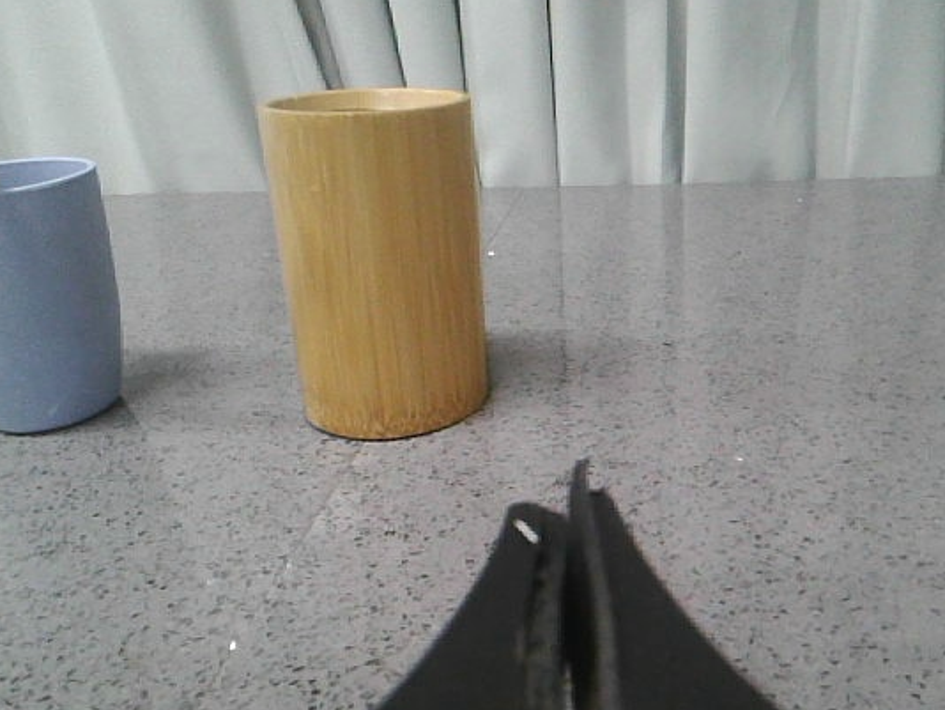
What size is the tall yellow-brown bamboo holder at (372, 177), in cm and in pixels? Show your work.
True size ≈ 14.8 cm
Edge pixels: (362, 91), (392, 435)
Apparent size = √((392 − 362)² + (435 − 91)²) = 345 px
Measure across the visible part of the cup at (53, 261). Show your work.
True size ≈ 11.9 cm
Edge pixels: (53, 158), (53, 427)
Apparent size = 427 − 158 = 269 px
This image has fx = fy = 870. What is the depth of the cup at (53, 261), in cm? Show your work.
Depth = focal length × true size / apparent size = 870 × 11.9 / 269 = 38.5 cm
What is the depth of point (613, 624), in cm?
8.2
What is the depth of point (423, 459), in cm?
33.8
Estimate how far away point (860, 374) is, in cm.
39.0
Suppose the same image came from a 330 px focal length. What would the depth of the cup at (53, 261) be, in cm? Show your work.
Depth = focal length × true size / apparent size = 330 × 11.9 / 269 = 14.6 cm
